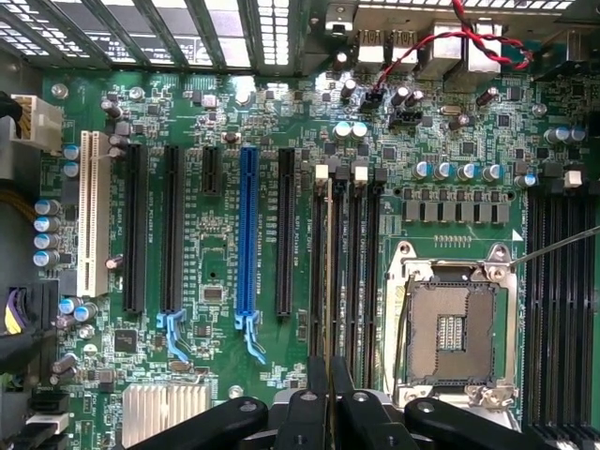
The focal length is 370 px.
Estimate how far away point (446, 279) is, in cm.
21.2
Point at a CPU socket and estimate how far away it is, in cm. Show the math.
Location: (450, 328)
Opposite edges: (449, 394), (451, 259)
Apparent size = √((451 − 449)² + (394 − 259)²) = 135 px
Actual size ≈ 7.8 cm
Depth = focal length × actual size / apparent size = 370 × 7.8 / 135 = 21.4 cm
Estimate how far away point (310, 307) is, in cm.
20.9
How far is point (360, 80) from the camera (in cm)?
21.1
